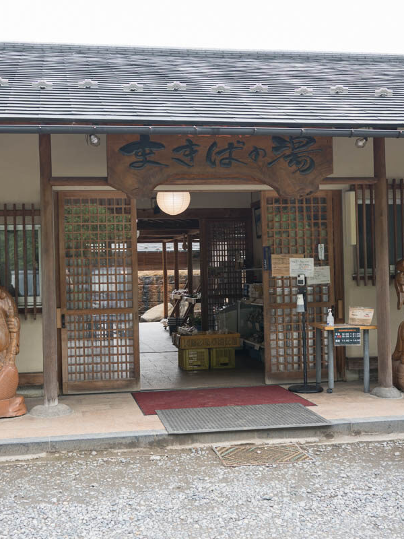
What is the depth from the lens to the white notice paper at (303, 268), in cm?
691.0
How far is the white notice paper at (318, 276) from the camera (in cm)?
709.0
